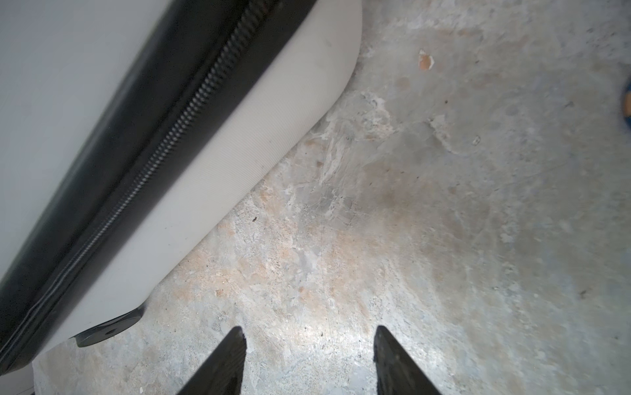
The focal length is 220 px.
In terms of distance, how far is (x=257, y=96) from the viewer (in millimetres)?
99

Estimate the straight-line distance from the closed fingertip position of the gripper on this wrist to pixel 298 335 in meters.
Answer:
0.100

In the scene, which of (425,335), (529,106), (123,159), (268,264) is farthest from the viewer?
(268,264)

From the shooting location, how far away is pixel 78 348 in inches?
14.80

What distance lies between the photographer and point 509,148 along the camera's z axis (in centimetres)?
12.1

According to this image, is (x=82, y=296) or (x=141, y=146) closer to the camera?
(x=141, y=146)

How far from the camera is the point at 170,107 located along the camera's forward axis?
0.079 metres

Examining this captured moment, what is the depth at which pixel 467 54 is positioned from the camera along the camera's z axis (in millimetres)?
127

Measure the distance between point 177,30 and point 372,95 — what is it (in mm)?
122

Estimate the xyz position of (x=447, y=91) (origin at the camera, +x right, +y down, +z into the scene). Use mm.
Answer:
(85, -67, 132)

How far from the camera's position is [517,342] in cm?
12.2

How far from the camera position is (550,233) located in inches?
4.51

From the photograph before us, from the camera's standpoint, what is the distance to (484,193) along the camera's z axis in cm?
12.6

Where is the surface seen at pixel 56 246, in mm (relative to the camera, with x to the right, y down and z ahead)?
(-118, 15, 104)

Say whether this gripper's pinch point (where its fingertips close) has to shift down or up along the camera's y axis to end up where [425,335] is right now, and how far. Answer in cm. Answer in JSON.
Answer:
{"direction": "down", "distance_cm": 2.4}

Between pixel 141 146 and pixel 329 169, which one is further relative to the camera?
pixel 329 169

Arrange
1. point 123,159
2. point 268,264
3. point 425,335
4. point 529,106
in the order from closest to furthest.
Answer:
point 123,159
point 529,106
point 425,335
point 268,264

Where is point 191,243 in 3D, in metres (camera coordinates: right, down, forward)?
(-0.102, 0.027, 0.199)

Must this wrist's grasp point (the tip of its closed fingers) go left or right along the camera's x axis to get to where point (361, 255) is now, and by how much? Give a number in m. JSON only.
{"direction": "right", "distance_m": 0.042}

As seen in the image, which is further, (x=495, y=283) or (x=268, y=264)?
(x=268, y=264)

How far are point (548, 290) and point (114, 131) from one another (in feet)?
0.678

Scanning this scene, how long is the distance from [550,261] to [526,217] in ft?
0.077

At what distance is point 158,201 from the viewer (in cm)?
11.4

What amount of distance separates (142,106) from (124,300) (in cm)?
20.6

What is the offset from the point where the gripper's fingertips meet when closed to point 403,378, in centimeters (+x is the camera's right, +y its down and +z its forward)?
(3.0, -0.5, -3.0)

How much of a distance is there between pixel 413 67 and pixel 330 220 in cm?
10.8

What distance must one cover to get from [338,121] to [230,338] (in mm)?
142
